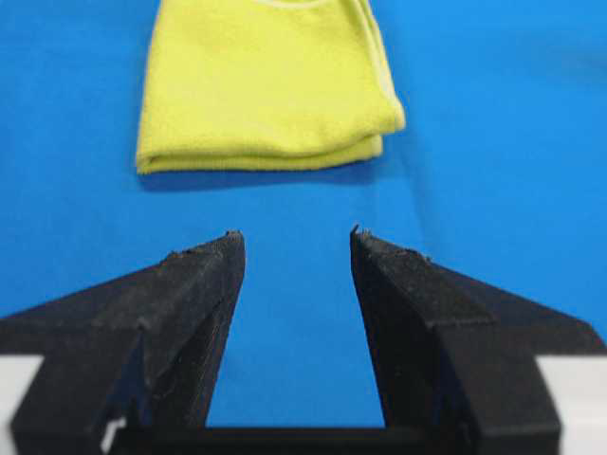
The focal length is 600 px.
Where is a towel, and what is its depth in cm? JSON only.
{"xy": [260, 84], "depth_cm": 38.0}
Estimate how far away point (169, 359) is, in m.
0.100
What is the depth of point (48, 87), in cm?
39.7
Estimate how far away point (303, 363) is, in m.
0.297
